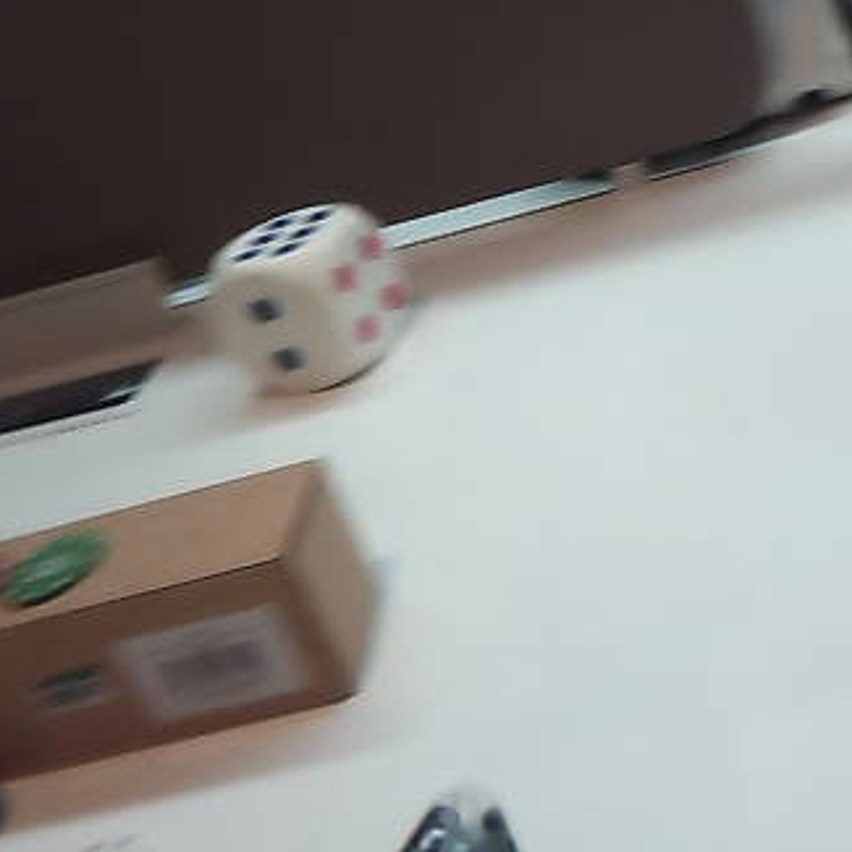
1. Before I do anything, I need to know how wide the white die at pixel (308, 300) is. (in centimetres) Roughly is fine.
Somewhere near 11cm.
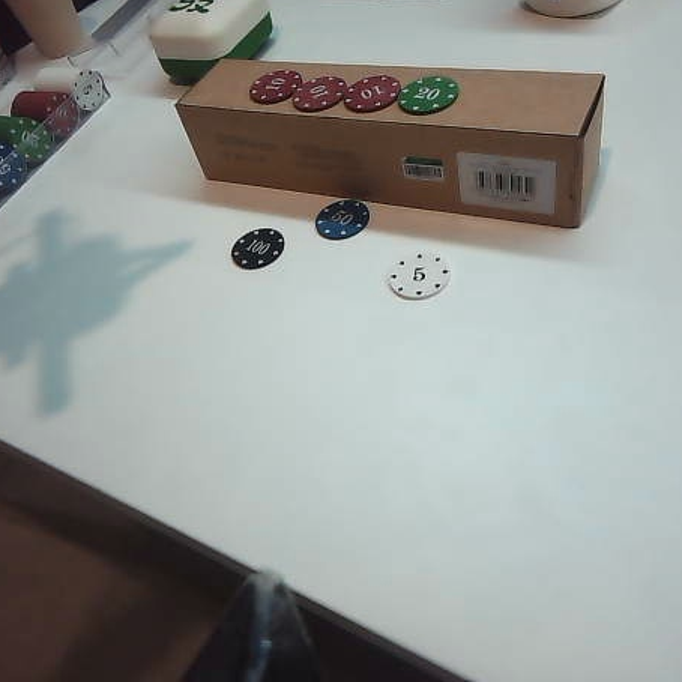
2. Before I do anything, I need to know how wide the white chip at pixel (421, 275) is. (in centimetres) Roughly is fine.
Somewhere near 4cm.
